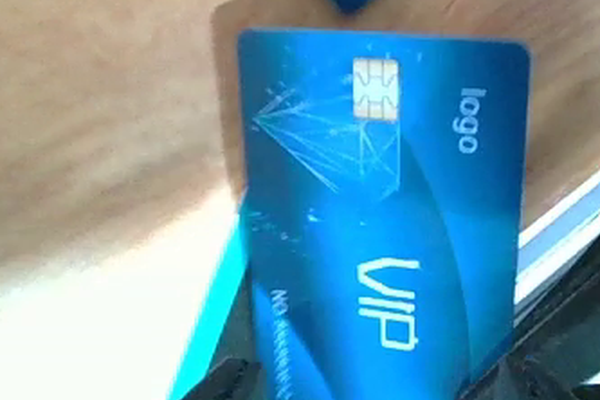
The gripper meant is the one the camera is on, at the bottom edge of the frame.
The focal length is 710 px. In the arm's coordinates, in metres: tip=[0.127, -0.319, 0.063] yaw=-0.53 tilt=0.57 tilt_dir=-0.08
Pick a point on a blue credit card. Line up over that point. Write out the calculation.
Blue credit card: at (388, 136)
Going straight down, the gripper lands at: (242, 259)
Gap right in the picture ≈ 0.020 m
Gap up in the picture ≈ 0.028 m
Picture right, in the arm's axes = (cos(yaw), sin(yaw)) = (cos(-0.53), sin(-0.53)) = (0.863, -0.506)
Picture up, in the arm's axes = (-sin(yaw), cos(yaw)) = (0.506, 0.863)
Move = gap right × picture right + gap up × picture up = 0.020 × (0.863, -0.506) + 0.028 × (0.506, 0.863) = (0.031, 0.014) m
Goal = tip + move = (0.127, -0.319) + (0.031, 0.014) = (0.158, -0.305) m
Distance to move = √(0.031² + 0.014²) = 0.034 m
Lined up before the move (within 0.02 m)? 0.034 ≥ 0.02, so no
